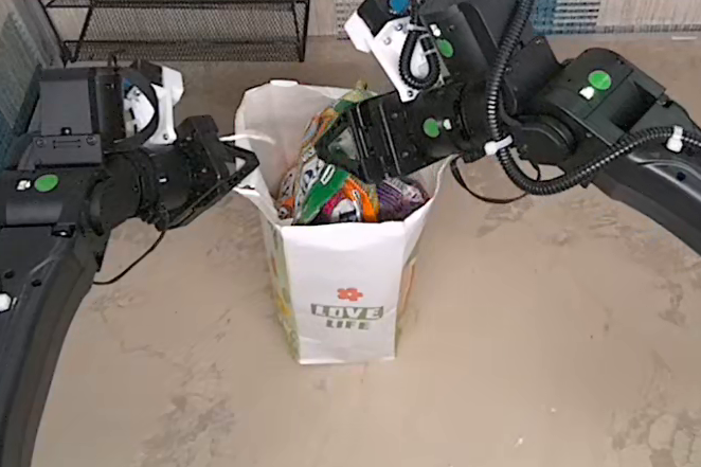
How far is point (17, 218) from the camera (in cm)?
52.7
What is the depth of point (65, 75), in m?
0.591
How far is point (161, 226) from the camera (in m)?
0.722
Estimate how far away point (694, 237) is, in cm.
51.4
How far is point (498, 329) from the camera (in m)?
0.933
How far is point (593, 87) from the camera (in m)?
0.528
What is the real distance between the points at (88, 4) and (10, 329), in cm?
79.9
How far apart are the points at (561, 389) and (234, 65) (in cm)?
66.5
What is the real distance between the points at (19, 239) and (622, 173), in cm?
38.9
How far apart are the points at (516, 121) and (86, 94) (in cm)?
31.5
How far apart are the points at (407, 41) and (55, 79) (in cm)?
26.5
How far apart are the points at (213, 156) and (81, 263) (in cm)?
17.7
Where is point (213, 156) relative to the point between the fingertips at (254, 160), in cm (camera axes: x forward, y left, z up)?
-10.2, 1.5, 0.9
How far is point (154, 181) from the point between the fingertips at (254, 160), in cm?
14.5
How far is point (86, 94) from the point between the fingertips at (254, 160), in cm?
22.2
